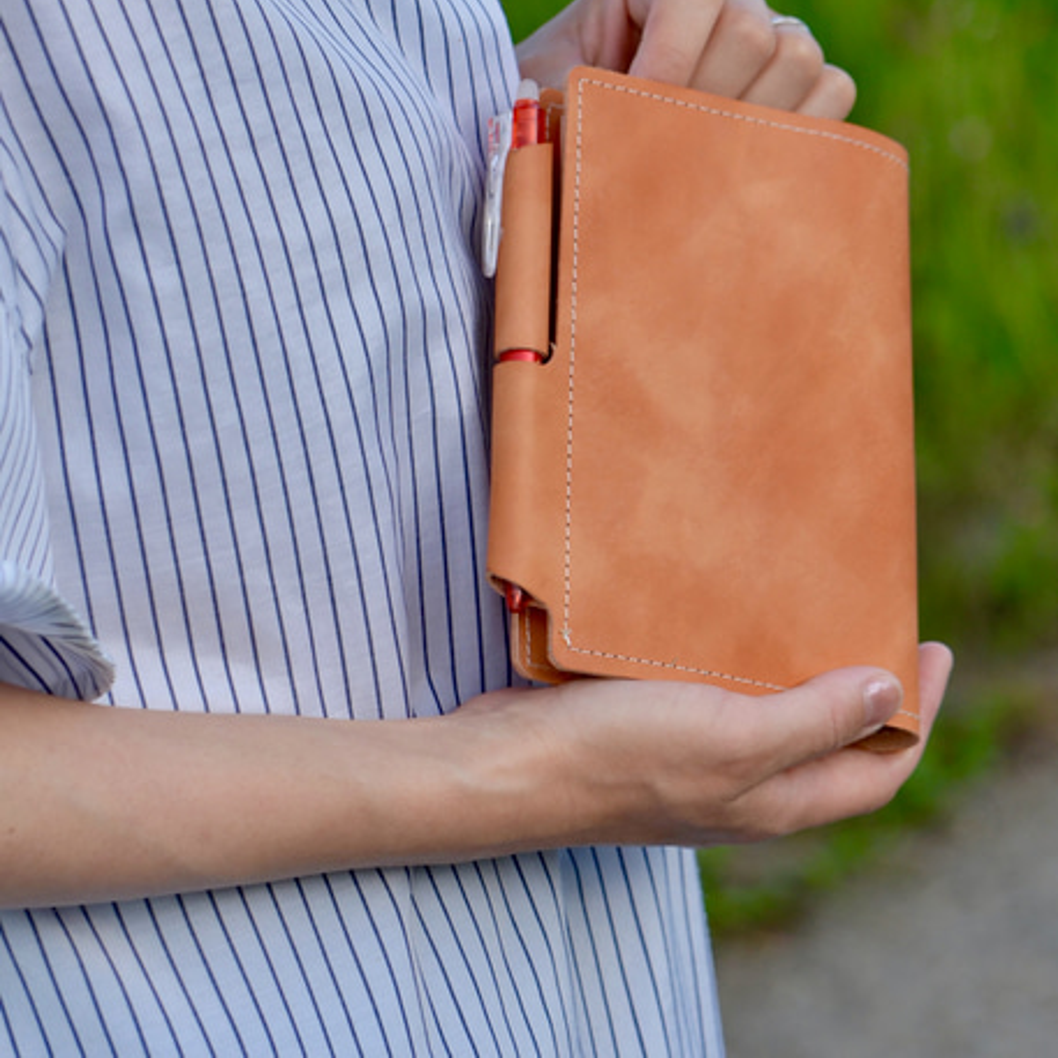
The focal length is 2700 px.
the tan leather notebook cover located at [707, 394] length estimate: 158 millimetres.
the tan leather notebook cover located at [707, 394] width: 110 millimetres.
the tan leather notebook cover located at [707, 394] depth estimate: 713 millimetres.
